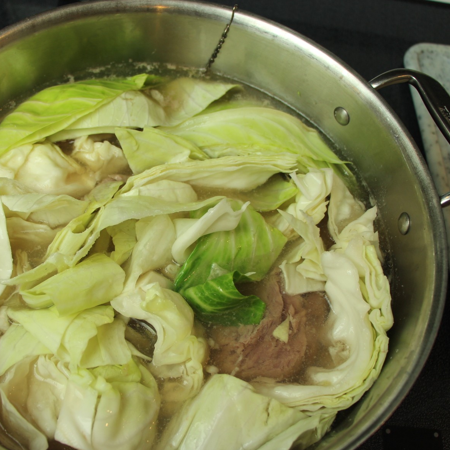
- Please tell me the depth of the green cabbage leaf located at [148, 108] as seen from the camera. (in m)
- 0.377 m
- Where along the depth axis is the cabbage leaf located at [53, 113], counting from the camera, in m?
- 0.371 m
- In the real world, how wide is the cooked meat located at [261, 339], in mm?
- 72 mm
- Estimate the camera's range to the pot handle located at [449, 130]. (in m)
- 0.331 m
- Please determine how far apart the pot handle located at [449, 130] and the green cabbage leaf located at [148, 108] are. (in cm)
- 17.8 cm
